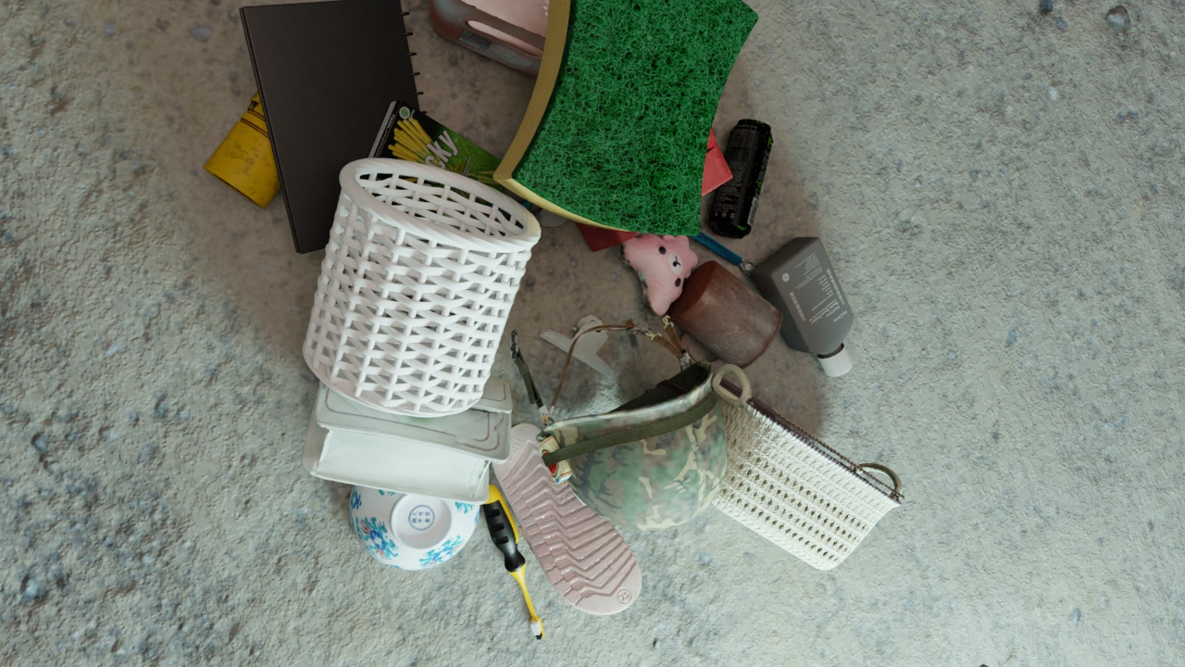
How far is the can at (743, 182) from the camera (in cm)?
102.1
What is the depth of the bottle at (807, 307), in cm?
105.1
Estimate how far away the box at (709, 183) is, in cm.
94.7
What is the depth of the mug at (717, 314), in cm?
100.7
